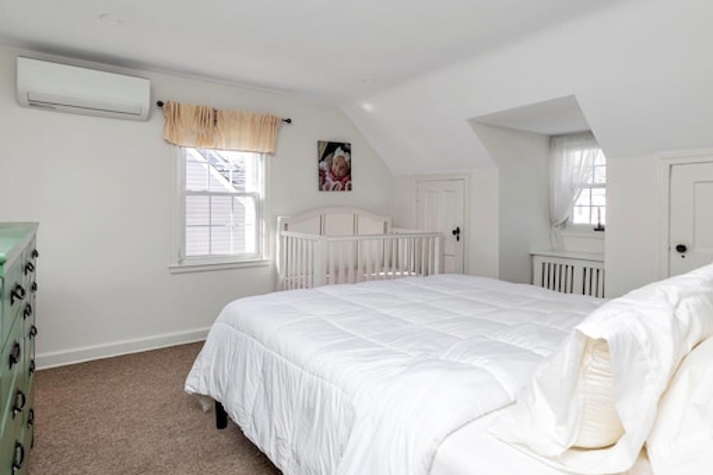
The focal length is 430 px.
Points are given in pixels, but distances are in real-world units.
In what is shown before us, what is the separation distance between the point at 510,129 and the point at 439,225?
1201 mm

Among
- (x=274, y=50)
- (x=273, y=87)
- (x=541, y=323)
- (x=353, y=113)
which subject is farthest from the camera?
(x=353, y=113)

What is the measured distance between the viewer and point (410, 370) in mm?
1301

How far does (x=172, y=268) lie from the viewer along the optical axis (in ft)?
11.8

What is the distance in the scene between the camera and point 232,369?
6.47 ft

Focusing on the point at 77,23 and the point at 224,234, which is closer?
the point at 77,23

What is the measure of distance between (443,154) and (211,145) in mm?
2305

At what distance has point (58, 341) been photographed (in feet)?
10.1

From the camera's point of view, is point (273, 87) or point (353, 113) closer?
point (273, 87)

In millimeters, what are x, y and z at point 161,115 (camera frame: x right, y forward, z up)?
(-1651, 3461, 1034)

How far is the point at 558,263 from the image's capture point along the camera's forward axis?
437 centimetres

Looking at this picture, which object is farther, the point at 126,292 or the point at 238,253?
the point at 238,253

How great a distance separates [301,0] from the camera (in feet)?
7.44

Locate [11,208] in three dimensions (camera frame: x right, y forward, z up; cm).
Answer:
(-247, 288, 21)

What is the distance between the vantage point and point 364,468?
1.15 metres

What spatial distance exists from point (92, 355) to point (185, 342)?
72 cm

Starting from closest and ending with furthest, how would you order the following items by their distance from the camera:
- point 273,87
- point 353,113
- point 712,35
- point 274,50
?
point 712,35
point 274,50
point 273,87
point 353,113

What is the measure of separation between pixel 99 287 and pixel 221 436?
1.81m

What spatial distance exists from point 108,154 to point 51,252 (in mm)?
859

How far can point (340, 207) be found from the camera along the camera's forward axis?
4559mm

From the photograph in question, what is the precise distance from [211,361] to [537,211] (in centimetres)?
368

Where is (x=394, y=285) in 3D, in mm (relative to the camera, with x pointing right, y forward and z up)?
(234, 2730, -302)

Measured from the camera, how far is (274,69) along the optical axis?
3376 millimetres
